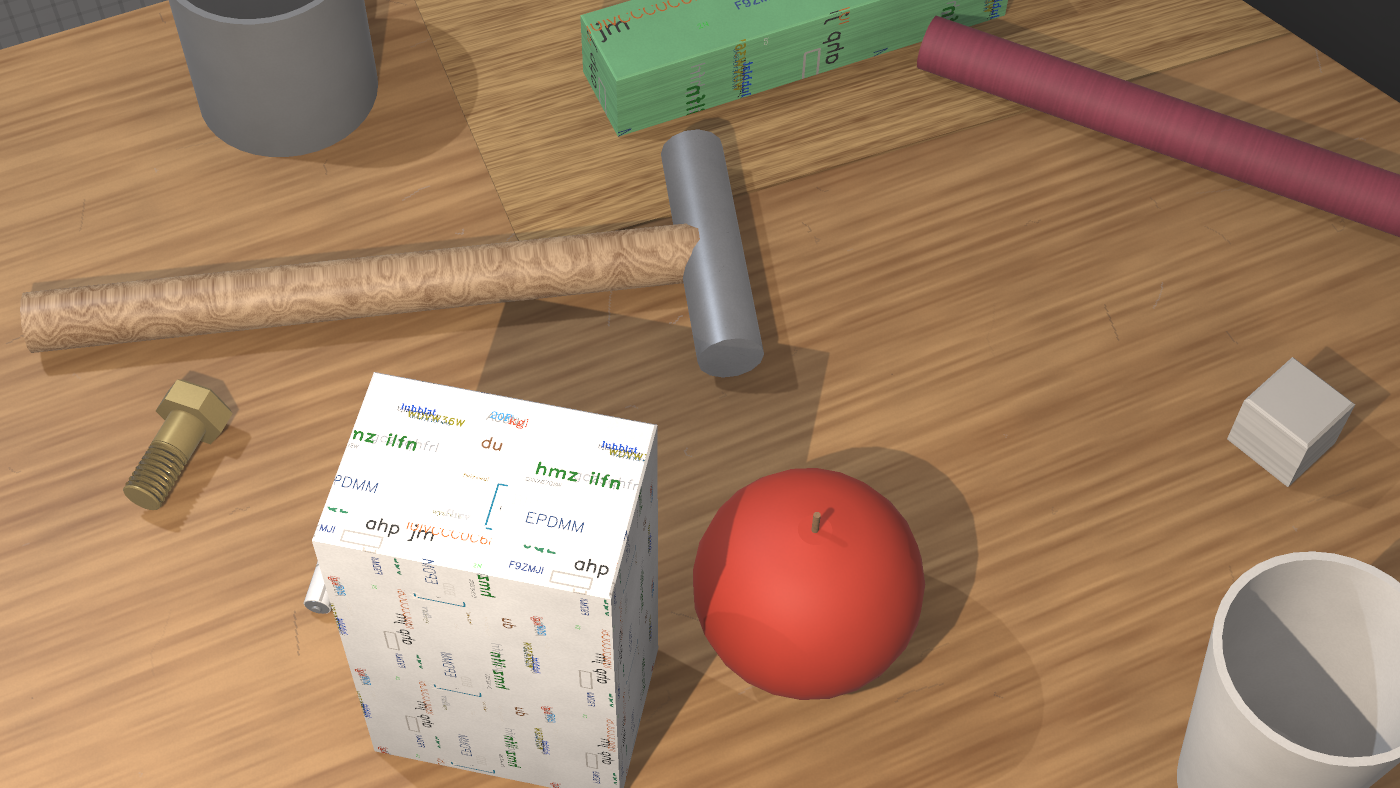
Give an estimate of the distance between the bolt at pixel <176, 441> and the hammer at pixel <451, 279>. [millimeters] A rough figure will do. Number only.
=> 126
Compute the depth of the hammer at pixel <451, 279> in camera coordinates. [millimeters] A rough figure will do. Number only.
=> 798
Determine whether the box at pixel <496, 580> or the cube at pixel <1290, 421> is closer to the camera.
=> box
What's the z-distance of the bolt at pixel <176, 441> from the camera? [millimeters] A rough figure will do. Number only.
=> 759
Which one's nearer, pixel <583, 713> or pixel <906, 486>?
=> pixel <583, 713>
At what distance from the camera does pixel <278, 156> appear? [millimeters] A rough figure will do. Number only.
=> 864
